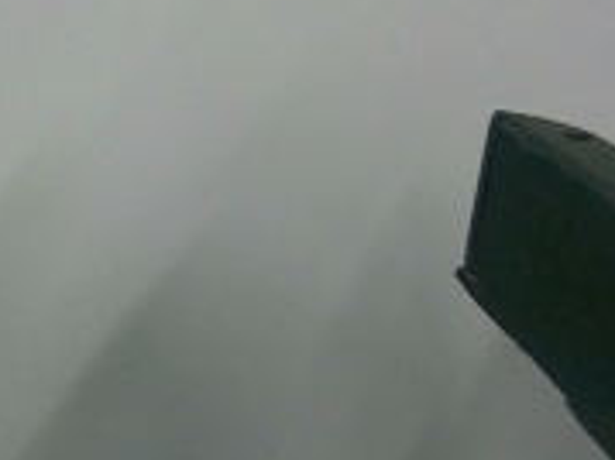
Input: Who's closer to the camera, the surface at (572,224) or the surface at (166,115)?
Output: the surface at (572,224)
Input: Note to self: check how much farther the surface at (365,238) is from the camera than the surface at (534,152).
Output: roughly 3.9cm
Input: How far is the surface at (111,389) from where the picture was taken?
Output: roughly 11.9cm
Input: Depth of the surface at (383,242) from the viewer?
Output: roughly 13.3cm
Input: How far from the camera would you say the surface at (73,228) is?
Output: roughly 13.4cm
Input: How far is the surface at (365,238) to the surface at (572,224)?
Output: roughly 4.8cm
